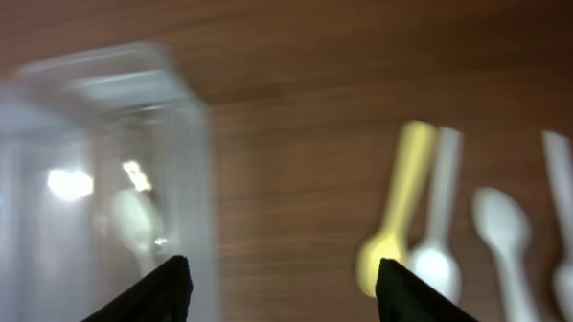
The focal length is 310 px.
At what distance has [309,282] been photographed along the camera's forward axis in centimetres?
28.3

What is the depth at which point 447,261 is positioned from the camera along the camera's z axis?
0.27 m

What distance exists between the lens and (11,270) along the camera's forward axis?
32.2cm

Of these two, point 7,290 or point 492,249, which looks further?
point 7,290

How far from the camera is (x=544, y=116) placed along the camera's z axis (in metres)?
0.28

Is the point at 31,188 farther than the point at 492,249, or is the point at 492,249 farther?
the point at 31,188

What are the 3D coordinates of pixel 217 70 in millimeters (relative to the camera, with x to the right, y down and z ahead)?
(-72, -95, 324)

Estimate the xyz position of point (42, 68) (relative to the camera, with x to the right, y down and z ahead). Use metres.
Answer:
(-0.198, -0.075, 0.247)

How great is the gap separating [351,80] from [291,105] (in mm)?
63

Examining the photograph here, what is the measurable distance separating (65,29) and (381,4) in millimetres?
358

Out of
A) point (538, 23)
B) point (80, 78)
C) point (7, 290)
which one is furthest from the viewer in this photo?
point (7, 290)

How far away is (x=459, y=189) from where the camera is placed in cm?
27.7

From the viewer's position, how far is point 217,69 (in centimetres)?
32.4

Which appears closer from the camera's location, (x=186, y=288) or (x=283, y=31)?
(x=186, y=288)

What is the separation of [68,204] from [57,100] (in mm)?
110

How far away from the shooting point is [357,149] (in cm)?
29.3

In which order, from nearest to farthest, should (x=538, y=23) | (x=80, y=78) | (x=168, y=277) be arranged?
(x=168, y=277), (x=80, y=78), (x=538, y=23)

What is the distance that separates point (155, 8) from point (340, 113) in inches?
9.45

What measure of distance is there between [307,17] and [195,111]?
150 mm

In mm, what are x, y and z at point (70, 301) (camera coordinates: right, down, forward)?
(-218, 141, 309)

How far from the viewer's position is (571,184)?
0.27 meters

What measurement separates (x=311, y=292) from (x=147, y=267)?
0.16m

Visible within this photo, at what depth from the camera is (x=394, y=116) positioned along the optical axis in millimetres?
293
